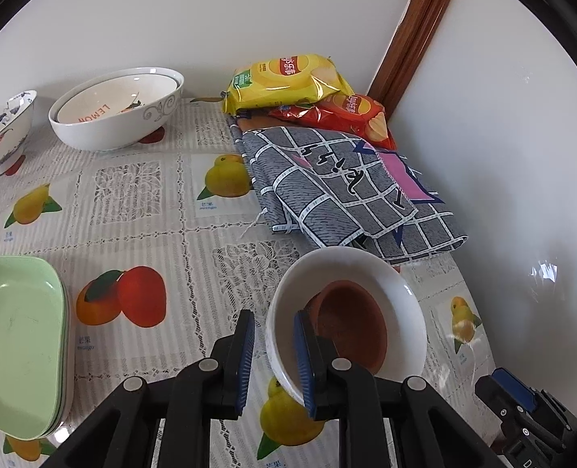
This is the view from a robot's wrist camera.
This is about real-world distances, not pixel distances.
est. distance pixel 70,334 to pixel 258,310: 14.9 centimeters
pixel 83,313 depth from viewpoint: 14.1 centimeters
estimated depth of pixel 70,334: 10.9 centimeters
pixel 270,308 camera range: 13.7 centimeters
